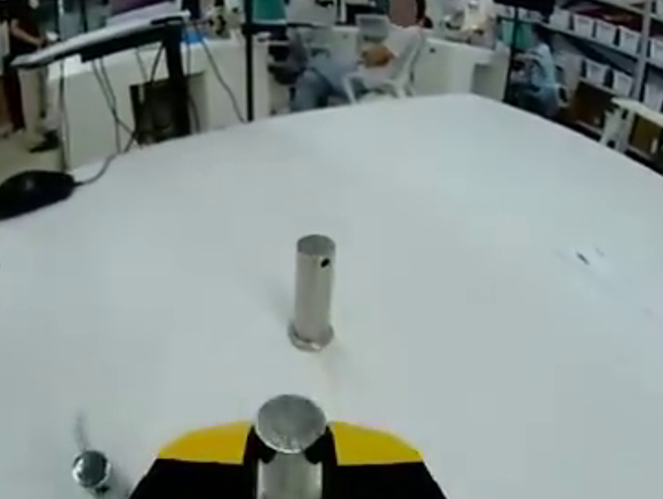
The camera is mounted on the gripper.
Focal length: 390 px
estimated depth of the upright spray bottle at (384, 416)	upright spray bottle not found
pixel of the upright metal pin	(293, 463)
